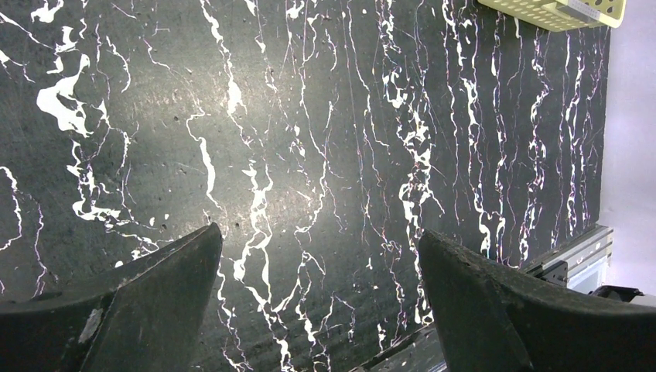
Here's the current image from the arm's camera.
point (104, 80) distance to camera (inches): 10
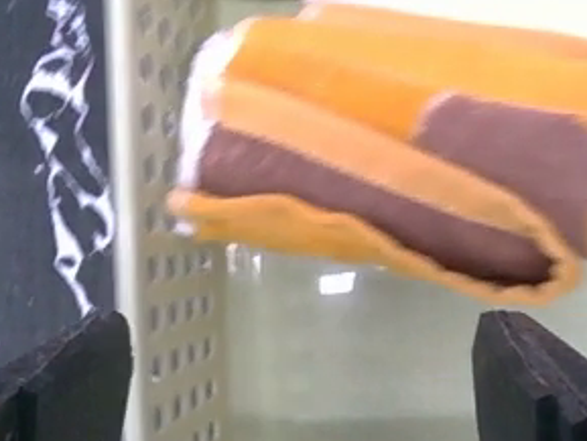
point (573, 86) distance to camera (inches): 9
